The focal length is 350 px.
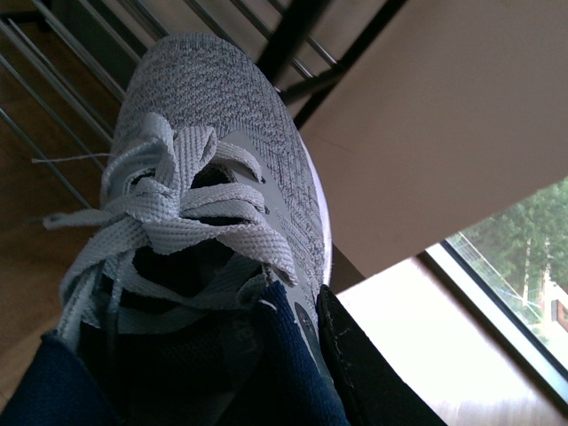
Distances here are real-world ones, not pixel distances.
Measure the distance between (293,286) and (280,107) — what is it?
4.00 inches

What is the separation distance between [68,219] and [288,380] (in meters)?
0.075

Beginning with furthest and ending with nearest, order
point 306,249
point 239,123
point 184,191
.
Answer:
point 239,123, point 306,249, point 184,191

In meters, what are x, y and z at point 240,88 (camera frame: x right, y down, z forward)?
(-0.019, -0.056, 0.153)

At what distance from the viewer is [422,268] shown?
1.190m

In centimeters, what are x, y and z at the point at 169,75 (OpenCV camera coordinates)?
(-4.8, -6.0, 14.8)

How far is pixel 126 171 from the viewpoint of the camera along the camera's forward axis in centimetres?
9.3

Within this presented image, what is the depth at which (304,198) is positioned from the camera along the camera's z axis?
0.130 metres

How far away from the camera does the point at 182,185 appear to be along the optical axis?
0.082 meters

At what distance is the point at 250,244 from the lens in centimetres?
7.5

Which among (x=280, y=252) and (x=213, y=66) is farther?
(x=213, y=66)

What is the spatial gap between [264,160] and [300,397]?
0.088 m

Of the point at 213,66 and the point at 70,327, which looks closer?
the point at 70,327

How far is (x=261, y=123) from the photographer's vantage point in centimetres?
14.3

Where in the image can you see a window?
(506,267)

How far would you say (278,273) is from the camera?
78 mm

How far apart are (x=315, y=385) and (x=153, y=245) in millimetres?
45

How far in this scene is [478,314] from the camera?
46.74 inches
